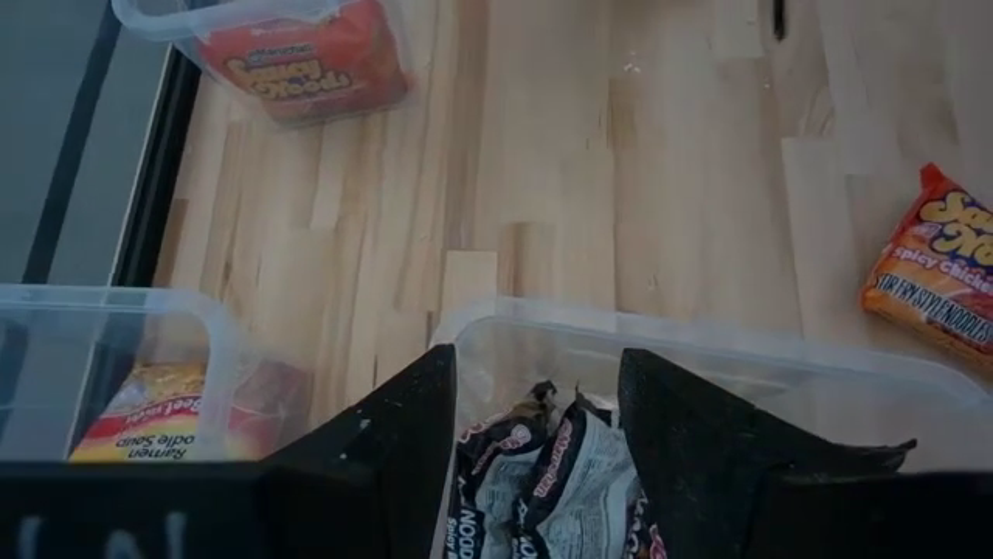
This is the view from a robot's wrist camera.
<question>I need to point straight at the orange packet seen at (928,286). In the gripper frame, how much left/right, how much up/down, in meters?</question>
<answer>You'd move 0.283 m right and 0.062 m down.</answer>
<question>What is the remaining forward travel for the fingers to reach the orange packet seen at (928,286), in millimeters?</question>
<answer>It's 224 mm.</answer>
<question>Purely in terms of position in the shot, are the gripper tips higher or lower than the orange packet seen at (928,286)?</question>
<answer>The gripper tips are lower in the shot.</answer>
